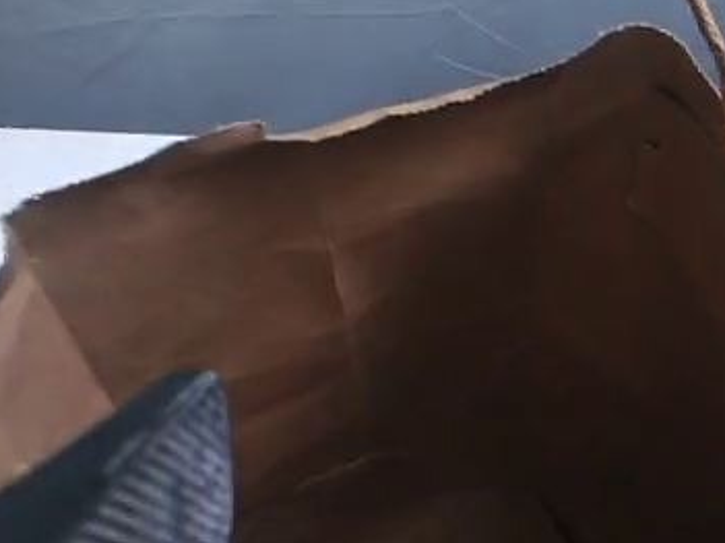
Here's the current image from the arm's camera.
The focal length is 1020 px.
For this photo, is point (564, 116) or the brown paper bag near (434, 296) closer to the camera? point (564, 116)
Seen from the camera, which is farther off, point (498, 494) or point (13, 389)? point (498, 494)
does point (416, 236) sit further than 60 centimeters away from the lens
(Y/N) N
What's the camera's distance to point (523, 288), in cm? approx. 34.4 centimeters
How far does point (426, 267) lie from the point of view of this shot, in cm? approx. 33.1 centimeters
